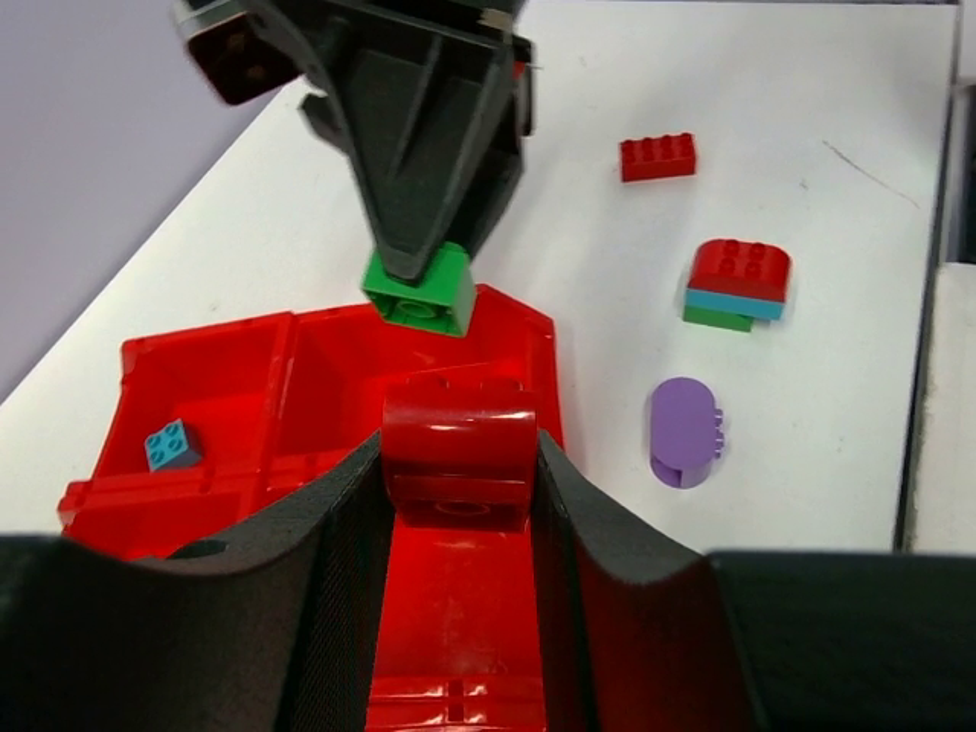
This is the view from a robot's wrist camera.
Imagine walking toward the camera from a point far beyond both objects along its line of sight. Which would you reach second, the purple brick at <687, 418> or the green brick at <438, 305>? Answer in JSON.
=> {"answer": "the green brick"}
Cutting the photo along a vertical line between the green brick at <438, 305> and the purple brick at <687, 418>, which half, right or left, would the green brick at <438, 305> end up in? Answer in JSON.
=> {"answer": "left"}
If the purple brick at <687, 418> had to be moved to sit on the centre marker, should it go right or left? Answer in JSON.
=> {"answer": "left"}
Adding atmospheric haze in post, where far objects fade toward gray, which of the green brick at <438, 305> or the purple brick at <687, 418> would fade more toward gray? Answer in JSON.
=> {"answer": "the purple brick"}
